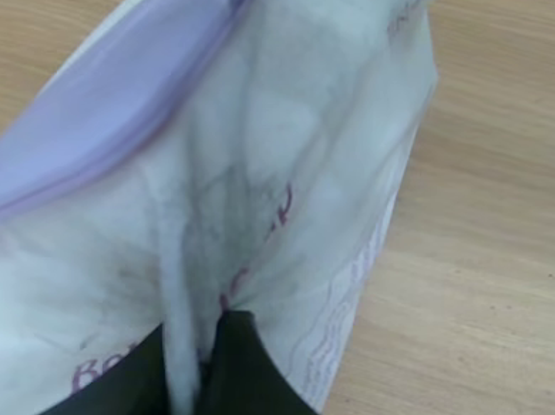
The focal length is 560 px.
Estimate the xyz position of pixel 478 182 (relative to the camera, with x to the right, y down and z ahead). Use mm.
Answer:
(87, -11, 242)

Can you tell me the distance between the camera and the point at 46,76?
255mm

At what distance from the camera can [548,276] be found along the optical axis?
0.724 feet

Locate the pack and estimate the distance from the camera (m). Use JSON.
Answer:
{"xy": [292, 148], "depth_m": 0.165}

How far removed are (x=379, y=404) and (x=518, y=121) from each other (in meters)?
0.153

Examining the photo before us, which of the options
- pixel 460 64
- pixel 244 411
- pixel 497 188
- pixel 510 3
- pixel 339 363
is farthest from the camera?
pixel 510 3

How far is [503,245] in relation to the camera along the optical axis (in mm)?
227

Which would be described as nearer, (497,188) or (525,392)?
(525,392)

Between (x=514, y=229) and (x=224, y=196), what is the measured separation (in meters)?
0.141

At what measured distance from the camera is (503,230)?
230 mm

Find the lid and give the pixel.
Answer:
(113,101)

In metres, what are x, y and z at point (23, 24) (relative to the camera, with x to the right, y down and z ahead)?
(-0.124, -0.089, 0.270)

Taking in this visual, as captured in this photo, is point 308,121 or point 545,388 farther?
point 545,388

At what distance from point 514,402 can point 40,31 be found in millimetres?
263

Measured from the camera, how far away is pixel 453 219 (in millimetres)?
231

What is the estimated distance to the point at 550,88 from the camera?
0.275 m

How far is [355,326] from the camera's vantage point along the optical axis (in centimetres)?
20.3

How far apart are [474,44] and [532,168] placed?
3.06 inches

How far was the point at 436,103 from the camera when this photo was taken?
0.867ft
